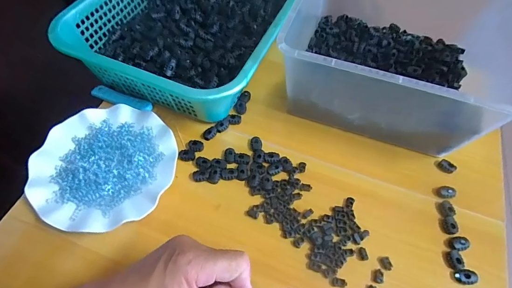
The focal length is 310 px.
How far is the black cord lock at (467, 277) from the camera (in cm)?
37.0
